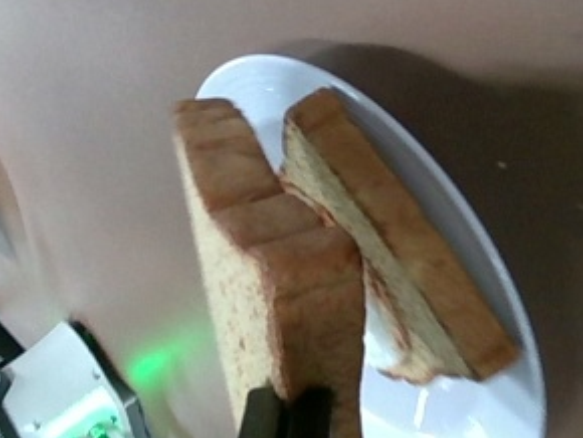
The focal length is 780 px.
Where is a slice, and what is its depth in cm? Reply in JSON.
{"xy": [443, 328], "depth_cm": 26.0}
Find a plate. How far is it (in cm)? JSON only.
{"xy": [447, 434], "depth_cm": 33.7}
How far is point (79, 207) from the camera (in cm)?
71.0
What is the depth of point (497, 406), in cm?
29.7
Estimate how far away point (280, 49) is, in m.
0.359
